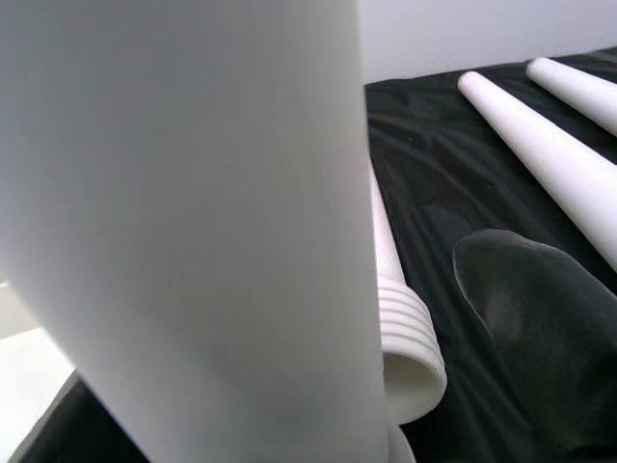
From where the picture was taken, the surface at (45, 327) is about 2 inches away.
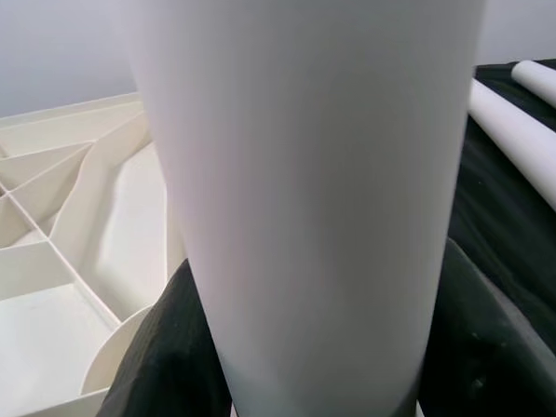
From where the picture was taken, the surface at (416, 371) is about 2 inches away.
